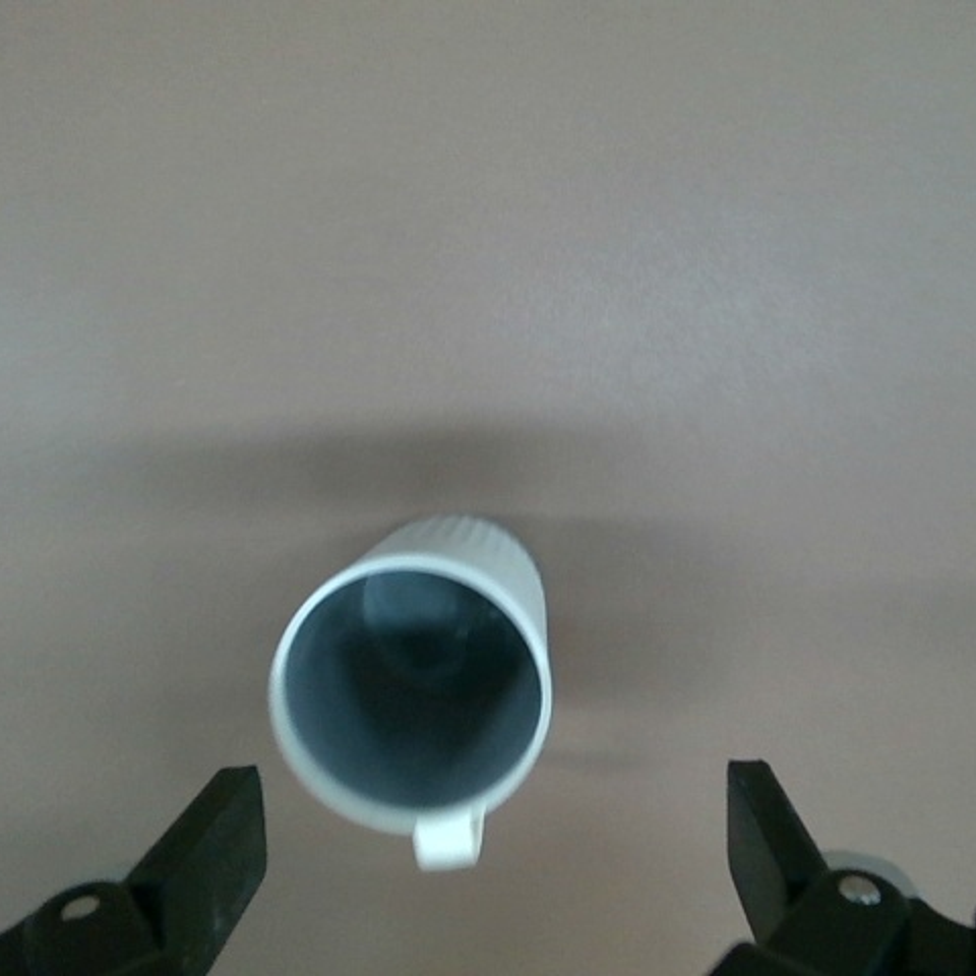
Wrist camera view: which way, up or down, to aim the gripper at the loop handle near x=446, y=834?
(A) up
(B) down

(B)

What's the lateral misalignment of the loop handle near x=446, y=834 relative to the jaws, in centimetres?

2.0 centimeters to the left

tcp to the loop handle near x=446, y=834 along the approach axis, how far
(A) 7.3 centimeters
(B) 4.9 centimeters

(A)

